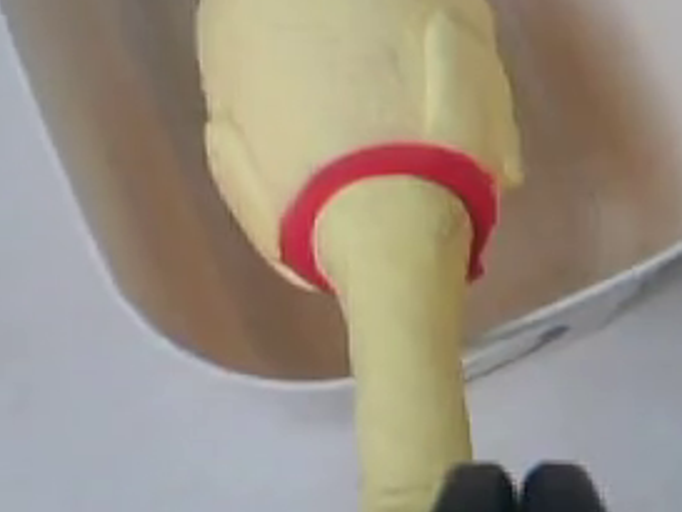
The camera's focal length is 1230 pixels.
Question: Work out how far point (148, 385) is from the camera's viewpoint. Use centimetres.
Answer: Somewhere near 43.9 centimetres.

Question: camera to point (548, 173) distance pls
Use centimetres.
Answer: Approximately 44.5 centimetres.

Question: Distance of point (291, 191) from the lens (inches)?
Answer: It's 11.6 inches away.

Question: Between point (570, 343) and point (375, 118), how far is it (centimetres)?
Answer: Estimated: 16.8 centimetres.

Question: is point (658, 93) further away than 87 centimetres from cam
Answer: No

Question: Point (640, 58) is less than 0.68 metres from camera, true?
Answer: Yes

